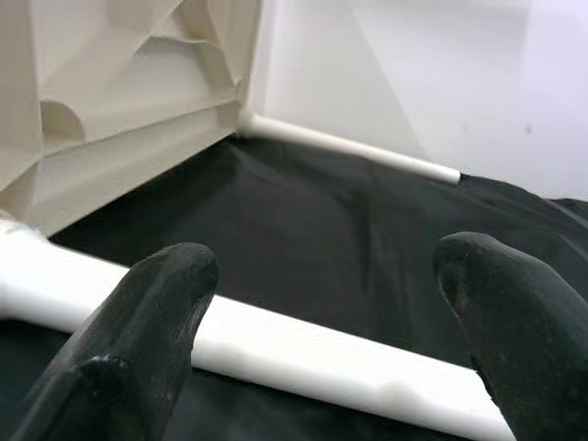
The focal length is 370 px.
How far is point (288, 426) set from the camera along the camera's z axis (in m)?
0.15

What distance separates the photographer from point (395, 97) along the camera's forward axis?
24.92 inches

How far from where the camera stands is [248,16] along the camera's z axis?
50.2 cm

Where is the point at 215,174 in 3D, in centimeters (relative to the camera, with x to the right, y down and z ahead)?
(-8.4, -4.4, 41.3)

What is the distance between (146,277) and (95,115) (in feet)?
0.69

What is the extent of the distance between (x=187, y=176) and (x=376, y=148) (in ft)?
1.09

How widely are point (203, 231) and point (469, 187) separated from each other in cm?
47.0

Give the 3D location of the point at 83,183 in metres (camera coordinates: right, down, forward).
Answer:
(-0.139, -0.020, 0.247)

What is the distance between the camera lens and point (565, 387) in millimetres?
56

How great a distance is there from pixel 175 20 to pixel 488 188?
50.6 centimetres

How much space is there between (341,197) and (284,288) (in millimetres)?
197

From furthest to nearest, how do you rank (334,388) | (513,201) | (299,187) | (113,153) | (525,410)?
(513,201), (299,187), (113,153), (334,388), (525,410)

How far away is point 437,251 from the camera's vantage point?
0.328 feet

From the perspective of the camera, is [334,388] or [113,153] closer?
[334,388]

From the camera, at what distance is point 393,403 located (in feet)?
0.53

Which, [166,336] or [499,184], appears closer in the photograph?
[166,336]

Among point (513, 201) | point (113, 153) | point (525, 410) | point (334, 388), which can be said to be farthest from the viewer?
point (513, 201)

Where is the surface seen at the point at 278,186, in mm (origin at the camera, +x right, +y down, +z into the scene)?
(-14, -29, 413)

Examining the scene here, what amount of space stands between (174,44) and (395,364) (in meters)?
0.31

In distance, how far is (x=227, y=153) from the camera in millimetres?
492

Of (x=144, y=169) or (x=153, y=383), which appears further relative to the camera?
(x=144, y=169)

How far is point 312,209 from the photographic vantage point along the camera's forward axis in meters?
0.36

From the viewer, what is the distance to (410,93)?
0.63 m
